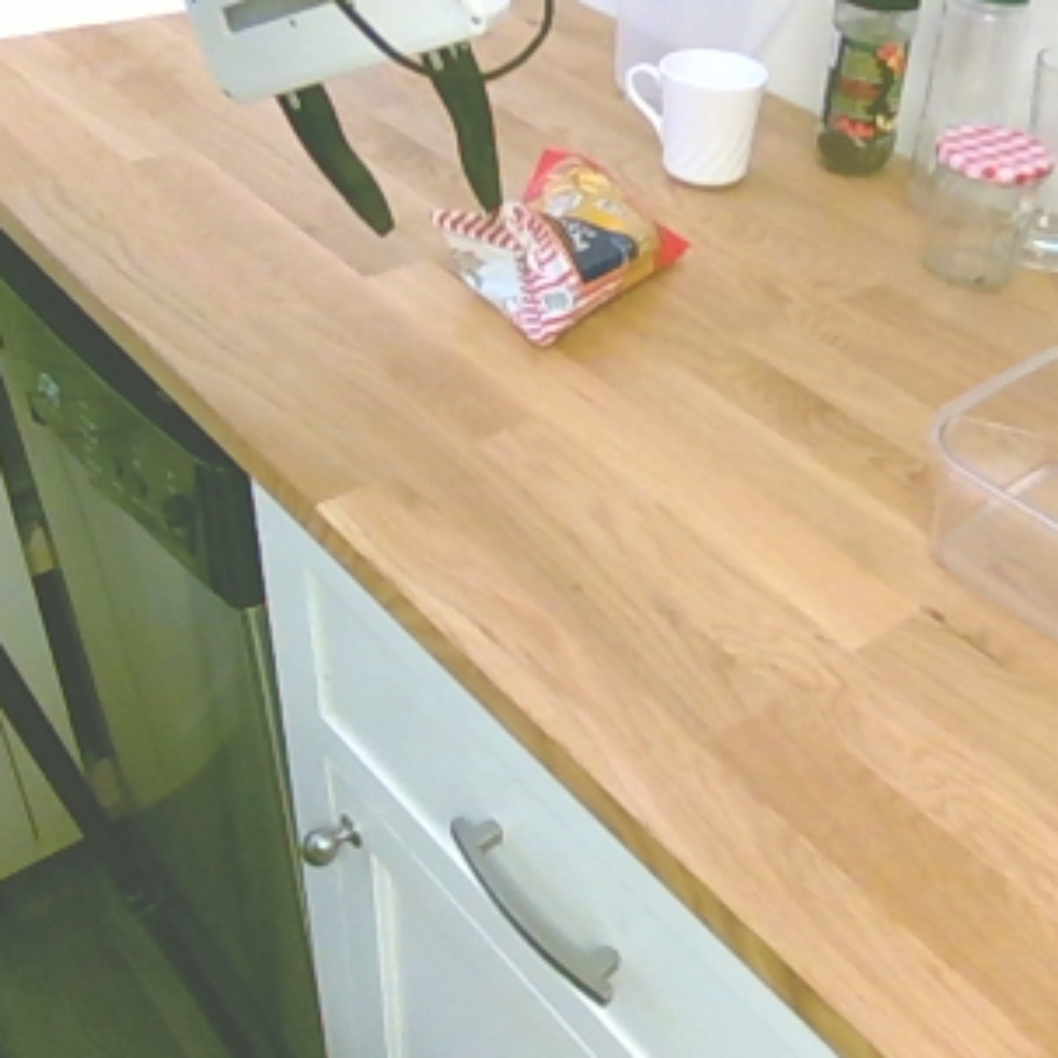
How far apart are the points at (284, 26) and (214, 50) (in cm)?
5.8
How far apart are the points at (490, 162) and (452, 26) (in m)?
0.09
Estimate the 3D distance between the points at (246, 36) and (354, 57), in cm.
7.2
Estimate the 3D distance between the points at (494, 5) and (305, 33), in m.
0.12
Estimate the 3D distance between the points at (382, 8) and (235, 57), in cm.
11.4
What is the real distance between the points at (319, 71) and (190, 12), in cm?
8.6
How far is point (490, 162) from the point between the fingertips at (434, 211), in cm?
5.5
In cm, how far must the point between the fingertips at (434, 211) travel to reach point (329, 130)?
7.5
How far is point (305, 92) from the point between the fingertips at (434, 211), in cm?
9.8
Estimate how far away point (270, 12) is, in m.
0.77
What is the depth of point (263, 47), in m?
0.78
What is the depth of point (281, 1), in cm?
76.2
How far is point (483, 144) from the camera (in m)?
0.79
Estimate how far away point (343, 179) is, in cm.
82.8
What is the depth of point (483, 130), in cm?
78.8
